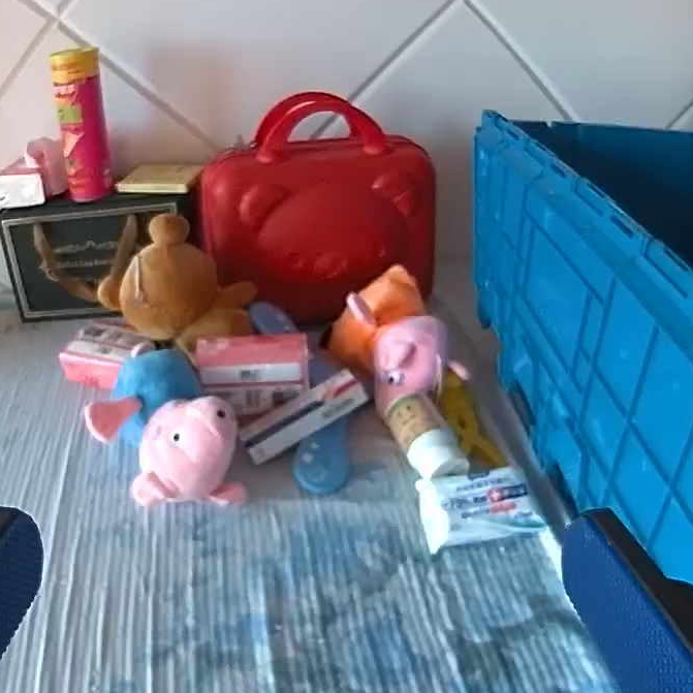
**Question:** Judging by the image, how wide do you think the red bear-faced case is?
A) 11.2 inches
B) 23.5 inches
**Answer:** A)

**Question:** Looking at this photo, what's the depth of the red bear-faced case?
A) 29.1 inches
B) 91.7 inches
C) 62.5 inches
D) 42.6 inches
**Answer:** A)

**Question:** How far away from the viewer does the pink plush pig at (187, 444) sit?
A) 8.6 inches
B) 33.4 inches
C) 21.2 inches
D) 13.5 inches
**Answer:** C)

